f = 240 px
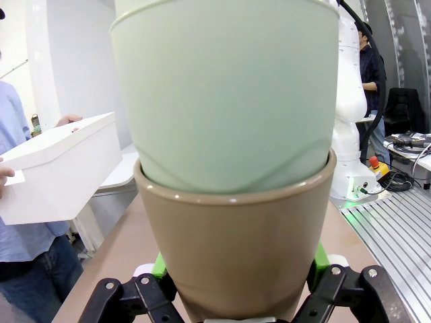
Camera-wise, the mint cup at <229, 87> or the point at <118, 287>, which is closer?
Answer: The mint cup at <229, 87>
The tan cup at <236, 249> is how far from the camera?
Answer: Roughly 0.072 metres
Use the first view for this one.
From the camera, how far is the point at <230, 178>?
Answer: Roughly 0.066 metres
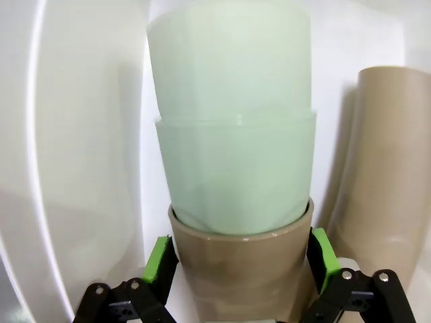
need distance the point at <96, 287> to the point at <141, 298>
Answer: Roughly 0.022 metres
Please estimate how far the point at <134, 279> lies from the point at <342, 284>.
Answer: Roughly 0.088 metres
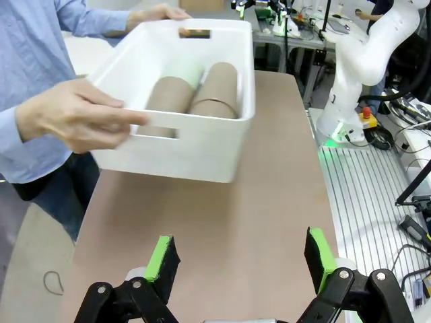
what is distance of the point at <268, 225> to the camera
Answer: Roughly 0.579 metres
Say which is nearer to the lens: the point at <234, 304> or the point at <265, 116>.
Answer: The point at <234, 304>
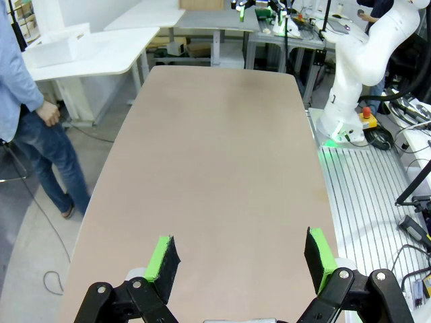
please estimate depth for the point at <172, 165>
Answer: Roughly 0.672 metres
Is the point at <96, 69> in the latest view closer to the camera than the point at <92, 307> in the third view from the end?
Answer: No
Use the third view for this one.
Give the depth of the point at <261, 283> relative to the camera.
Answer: Roughly 0.477 metres
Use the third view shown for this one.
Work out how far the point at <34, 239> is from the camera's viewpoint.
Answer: Roughly 1.226 metres
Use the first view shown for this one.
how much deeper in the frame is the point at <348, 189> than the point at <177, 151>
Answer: Roughly 0.744 metres
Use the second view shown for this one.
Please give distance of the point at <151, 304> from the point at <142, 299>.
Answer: Roughly 0.005 metres
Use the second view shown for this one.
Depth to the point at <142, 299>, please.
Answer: Roughly 0.085 metres
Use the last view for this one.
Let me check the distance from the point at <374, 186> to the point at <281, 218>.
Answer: Roughly 0.540 metres
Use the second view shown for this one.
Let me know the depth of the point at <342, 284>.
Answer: Roughly 0.081 metres
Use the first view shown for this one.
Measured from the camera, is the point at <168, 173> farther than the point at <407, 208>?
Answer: No
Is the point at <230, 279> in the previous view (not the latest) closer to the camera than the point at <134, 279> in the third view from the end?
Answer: No
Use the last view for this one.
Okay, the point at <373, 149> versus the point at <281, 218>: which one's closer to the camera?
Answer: The point at <281, 218>
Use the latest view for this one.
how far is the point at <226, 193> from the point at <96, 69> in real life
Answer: Roughly 0.950 metres
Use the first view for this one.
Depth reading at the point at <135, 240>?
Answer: Roughly 0.576 metres
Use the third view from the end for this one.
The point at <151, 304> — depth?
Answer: Roughly 0.083 metres
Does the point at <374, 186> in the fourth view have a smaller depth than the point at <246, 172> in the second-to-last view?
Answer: No
